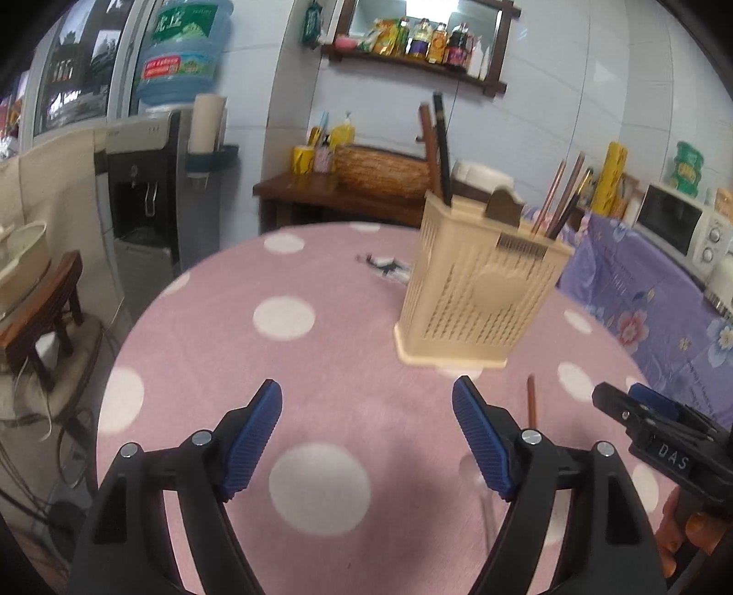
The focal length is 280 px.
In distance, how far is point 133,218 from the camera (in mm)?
635

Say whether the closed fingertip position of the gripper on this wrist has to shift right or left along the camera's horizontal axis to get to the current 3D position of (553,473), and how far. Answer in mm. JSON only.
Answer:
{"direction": "right", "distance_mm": 49}

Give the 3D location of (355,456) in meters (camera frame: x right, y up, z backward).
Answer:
(-0.009, -0.110, -0.186)

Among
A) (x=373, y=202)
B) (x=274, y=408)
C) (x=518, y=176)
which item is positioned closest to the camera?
(x=274, y=408)

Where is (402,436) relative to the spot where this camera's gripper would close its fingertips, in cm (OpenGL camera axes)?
(2.8, -6.9, -7.7)

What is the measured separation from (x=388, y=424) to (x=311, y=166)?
1.050 metres

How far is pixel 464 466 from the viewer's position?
0.189 meters

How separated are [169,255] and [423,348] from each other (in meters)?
0.781

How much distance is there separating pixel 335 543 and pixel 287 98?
1.100 metres

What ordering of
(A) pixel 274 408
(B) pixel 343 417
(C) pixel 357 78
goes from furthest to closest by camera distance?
(C) pixel 357 78 → (B) pixel 343 417 → (A) pixel 274 408

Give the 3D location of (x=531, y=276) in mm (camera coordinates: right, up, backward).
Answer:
(147, 28, -220)

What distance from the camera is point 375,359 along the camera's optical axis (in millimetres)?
274

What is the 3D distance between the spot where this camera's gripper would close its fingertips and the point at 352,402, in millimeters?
108

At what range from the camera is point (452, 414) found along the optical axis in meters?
0.233

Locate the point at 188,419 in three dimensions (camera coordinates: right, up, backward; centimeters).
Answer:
(-14.0, -8.8, -17.6)

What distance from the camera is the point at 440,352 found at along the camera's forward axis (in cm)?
27.4

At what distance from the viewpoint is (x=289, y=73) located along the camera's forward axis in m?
0.682

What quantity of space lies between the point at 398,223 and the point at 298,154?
518mm

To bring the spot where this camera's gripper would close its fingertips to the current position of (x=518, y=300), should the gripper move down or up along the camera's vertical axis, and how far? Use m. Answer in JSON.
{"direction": "up", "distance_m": 0.041}

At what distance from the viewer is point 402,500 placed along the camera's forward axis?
161 mm

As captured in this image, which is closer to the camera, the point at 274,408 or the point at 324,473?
the point at 274,408

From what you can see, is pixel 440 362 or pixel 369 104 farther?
pixel 369 104

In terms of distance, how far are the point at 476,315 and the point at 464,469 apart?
0.137m

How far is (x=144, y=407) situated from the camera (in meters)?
0.168

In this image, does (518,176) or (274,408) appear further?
(518,176)

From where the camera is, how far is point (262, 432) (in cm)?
8.7

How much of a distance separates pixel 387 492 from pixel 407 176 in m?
0.782
